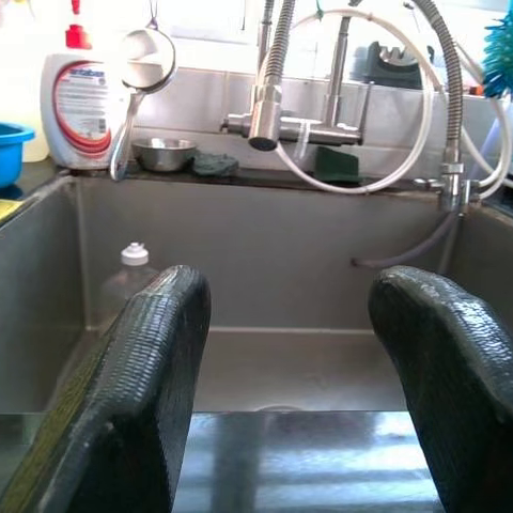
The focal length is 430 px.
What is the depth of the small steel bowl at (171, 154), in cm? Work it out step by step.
True size ~ 7.6 cm
Endpoints: (134, 154), (195, 154)
Size in the image = 195 - 134 = 61 px
Depth = focal length * true size / size in the image = 430 * 7.6 / 61 = 53.6 cm
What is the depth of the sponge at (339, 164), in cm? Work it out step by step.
True size ~ 6.1 cm
Endpoints: (316, 164), (358, 165)
Size in the image = sqrt((358 - 316)**2 + (165 - 164)**2) = 42 px
Depth = focal length * true size / size in the image = 430 * 6.1 / 42 = 62.5 cm
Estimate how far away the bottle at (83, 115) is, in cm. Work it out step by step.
True size ~ 16.1 cm
Endpoints: (83, 27), (83, 169)
Size in the image = 169 - 27 = 142 px
Depth = focal length * true size / size in the image = 430 * 16.1 / 142 = 48.8 cm
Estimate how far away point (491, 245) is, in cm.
52.5
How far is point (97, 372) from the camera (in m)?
0.061
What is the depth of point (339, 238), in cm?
59.1
